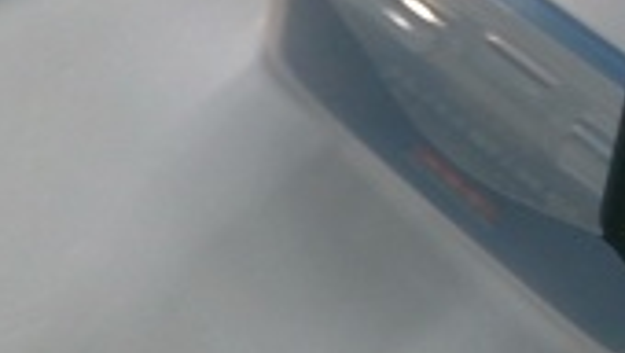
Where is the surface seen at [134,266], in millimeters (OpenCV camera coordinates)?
(-36, 18, 160)

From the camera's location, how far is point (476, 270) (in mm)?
173

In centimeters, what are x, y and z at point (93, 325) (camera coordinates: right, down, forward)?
(-4.3, 2.9, 15.3)

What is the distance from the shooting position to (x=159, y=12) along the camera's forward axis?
191mm

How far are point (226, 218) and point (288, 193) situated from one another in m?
0.015

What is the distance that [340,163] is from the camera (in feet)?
0.588

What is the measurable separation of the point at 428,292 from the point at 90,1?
0.104 m

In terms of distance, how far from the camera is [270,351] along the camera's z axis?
0.157 meters

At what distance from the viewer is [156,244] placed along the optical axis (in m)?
0.163

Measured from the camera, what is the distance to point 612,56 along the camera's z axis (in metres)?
0.124

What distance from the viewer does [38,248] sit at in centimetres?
15.8

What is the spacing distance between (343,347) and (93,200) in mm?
59

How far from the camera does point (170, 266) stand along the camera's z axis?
16.2cm

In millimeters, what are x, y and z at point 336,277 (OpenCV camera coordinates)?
(4, 20, 167)

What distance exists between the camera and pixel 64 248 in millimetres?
159

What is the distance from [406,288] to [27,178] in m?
0.082
